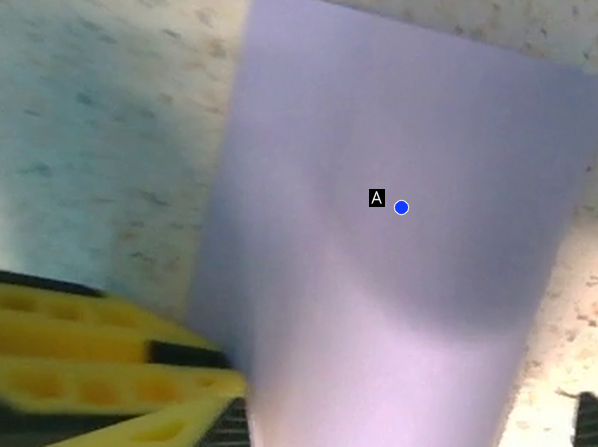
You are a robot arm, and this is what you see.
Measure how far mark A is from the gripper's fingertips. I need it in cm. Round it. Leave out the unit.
6

